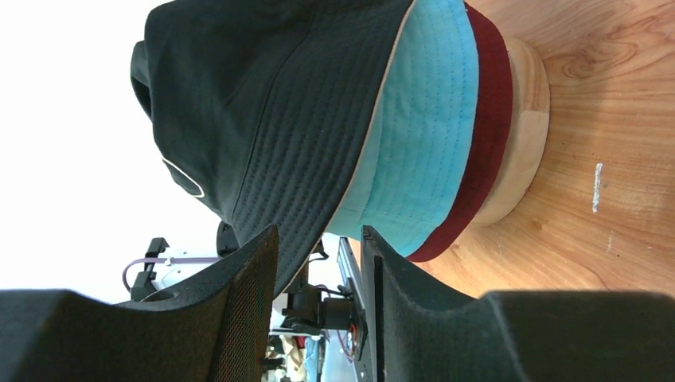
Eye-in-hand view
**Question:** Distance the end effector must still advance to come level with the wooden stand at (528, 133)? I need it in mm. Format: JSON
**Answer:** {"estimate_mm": 84}

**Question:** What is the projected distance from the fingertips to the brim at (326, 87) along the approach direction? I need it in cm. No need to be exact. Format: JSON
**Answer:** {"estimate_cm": 6}

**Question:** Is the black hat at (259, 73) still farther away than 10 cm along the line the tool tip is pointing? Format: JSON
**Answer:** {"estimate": false}

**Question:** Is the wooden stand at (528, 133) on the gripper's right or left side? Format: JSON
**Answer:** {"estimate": "right"}

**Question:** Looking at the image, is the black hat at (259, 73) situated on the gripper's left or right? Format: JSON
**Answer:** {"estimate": "left"}

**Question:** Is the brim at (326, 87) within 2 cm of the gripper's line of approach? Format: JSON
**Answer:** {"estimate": false}

